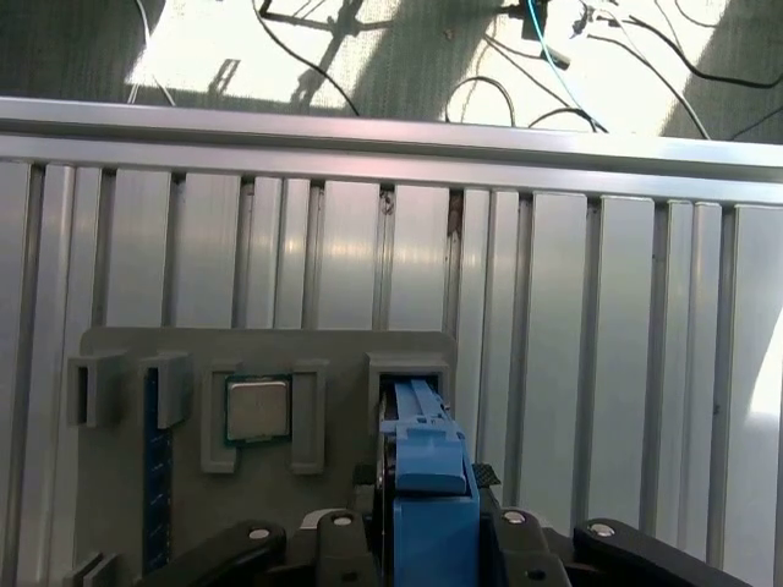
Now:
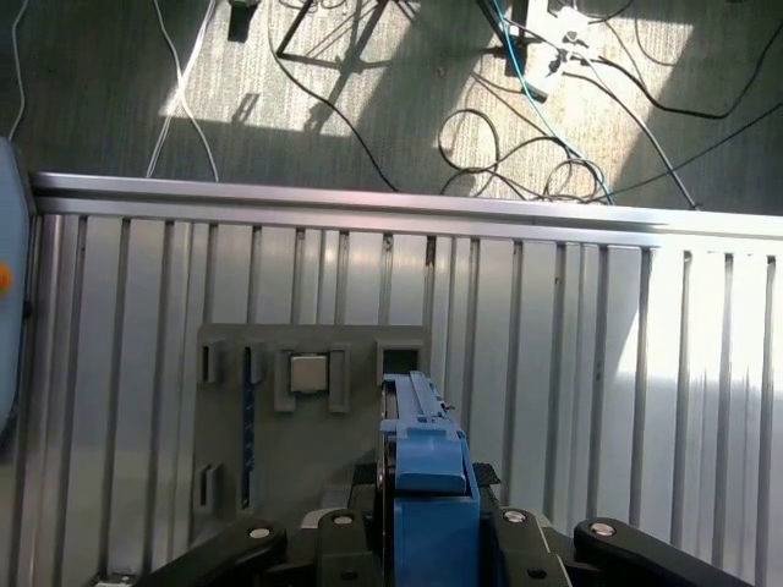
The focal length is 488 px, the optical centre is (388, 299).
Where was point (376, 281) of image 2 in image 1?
[368, 267]
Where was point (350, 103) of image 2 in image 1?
[344, 70]
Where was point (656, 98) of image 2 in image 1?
[695, 64]
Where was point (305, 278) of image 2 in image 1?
[254, 262]
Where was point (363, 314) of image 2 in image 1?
[348, 321]
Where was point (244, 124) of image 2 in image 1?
[222, 94]
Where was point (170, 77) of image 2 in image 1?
[138, 40]
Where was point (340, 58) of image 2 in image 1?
[333, 18]
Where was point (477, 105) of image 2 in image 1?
[490, 72]
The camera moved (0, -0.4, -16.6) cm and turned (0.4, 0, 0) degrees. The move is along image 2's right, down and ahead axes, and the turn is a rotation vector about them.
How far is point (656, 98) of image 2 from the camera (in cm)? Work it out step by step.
Same point in image 1: (695, 64)
Lens distortion: small
Without the rotation = (695, 64) rotated by (-0.4, 0, 0) degrees = (694, 68)
Disparity in x = 694 - 656 = 38 px
Pixels from centre = 694 - 388 = 306 px
Depth = (focal length · move right - pixels from centre · move ahead) / disparity = (488 · 0 - 306 · (-16.6)) / 38 = (0 - (-5079.6)) / 38 = 5079.6 / 38 = 133.7 cm
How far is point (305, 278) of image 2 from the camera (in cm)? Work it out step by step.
Same point in image 1: (254, 262)
Lens distortion: small
Without the rotation = (254, 262) rotated by (-0.4, 0, 0) degrees = (254, 265)
Disparity in x = 254 - 305 = -51 px
Pixels from centre = 254 - 388 = -134 px
Depth = (focal length · move right - pixels from centre · move ahead) / disparity = (488 · 0 - (-134) · (-16.6)) / (-51) = (0 - 2224.4) / (-51) = -2224.4 / (-51) = 43.6 cm
